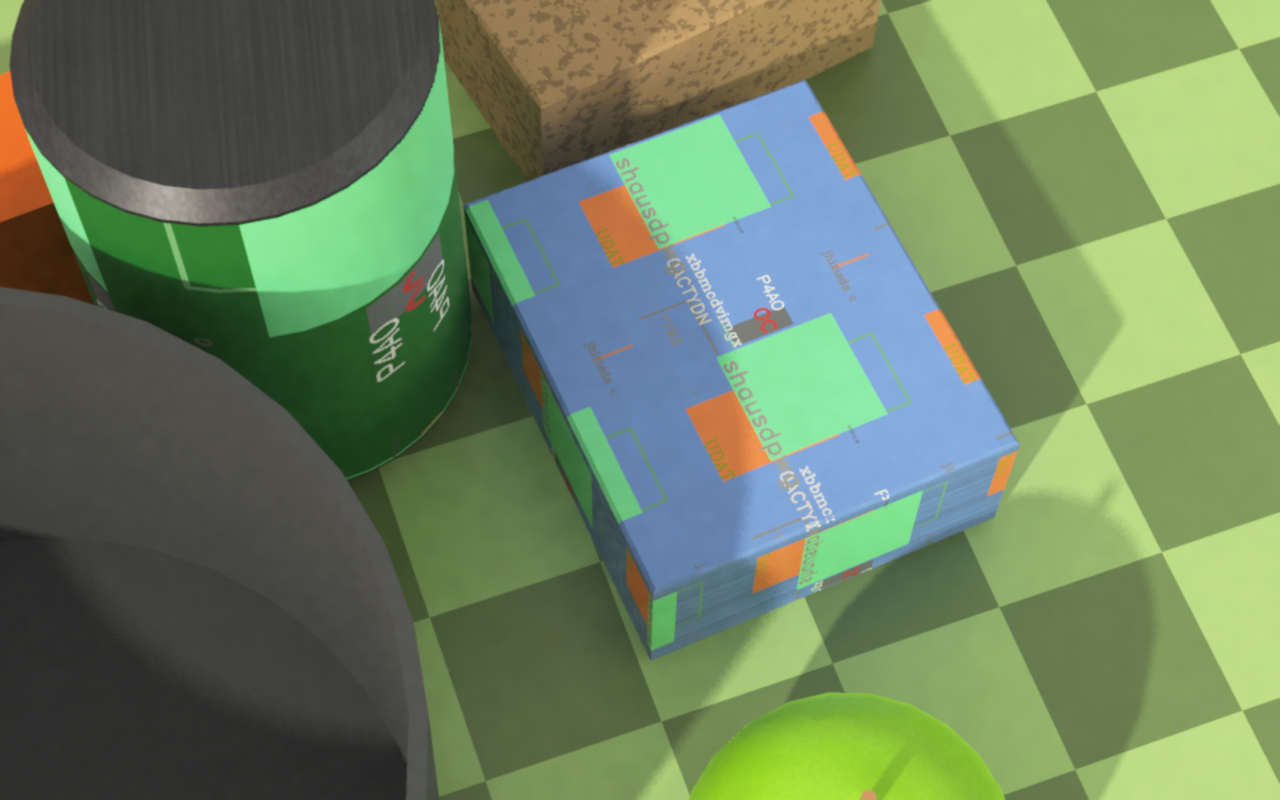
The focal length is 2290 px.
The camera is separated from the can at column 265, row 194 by 38 cm.
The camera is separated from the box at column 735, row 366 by 45 cm.
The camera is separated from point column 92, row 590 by 46 cm.
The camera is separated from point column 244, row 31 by 39 cm.
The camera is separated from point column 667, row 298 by 45 cm.
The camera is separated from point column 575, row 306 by 45 cm.
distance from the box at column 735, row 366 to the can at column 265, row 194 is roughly 11 cm
